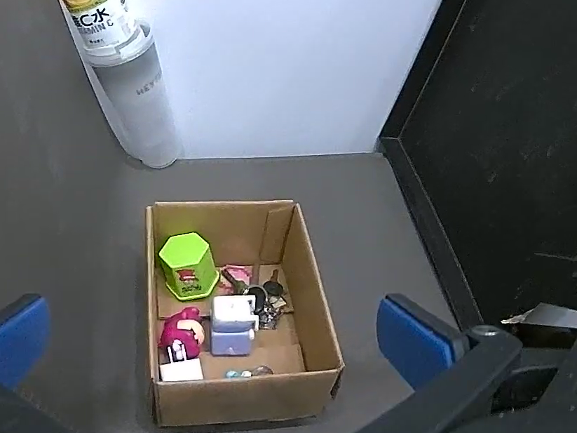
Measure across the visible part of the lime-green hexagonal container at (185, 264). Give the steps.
True span ≈ 7.0 cm
Edges: (177, 234), (198, 299)
Span in pixels = √((198 − 177)² + (299 − 234)²) = 68 px
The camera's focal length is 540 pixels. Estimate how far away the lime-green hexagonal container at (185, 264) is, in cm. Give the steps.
Depth = focal length × true span / span in pixels = 540 × 7.0 / 68 = 55.6 cm
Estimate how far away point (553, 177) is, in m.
0.447
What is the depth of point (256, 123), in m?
0.712
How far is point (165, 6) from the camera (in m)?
0.587
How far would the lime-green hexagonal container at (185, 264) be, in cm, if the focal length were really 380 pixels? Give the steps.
Depth = focal length × true span / span in pixels = 380 × 7.0 / 68 = 39.1 cm
